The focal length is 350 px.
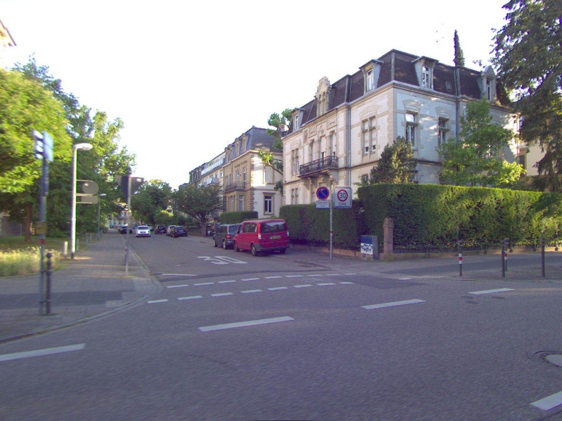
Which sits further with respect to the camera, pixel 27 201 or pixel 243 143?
pixel 243 143

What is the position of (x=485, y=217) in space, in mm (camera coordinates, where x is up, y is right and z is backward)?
(-341, 10439, -17413)

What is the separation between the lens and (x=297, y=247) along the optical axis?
21.2 metres

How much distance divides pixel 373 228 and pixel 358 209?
274 centimetres

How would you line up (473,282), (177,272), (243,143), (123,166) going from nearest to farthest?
(473,282), (177,272), (243,143), (123,166)

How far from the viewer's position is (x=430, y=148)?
2420 cm

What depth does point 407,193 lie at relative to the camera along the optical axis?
49.5ft

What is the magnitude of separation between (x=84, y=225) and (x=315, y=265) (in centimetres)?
3007

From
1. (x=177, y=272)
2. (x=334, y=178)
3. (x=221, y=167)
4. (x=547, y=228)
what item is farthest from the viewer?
(x=221, y=167)

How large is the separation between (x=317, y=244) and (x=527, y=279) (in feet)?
36.7

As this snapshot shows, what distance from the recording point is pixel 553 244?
65.2 ft

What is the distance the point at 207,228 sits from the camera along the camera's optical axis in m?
46.0

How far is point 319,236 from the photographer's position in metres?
18.3

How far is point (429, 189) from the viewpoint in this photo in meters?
15.6

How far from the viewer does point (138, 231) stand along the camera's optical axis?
45.5 meters

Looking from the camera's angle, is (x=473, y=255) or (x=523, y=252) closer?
(x=473, y=255)

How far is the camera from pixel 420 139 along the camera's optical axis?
23837 millimetres

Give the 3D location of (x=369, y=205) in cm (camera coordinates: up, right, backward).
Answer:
(23, 395, -1534)

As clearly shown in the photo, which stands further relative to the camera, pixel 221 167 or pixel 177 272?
pixel 221 167

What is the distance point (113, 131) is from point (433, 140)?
191 ft

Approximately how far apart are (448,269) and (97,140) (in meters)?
64.0

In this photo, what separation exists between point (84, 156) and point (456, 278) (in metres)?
24.8

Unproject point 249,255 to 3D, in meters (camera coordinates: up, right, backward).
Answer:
(-2.29, -1.66, -18.10)
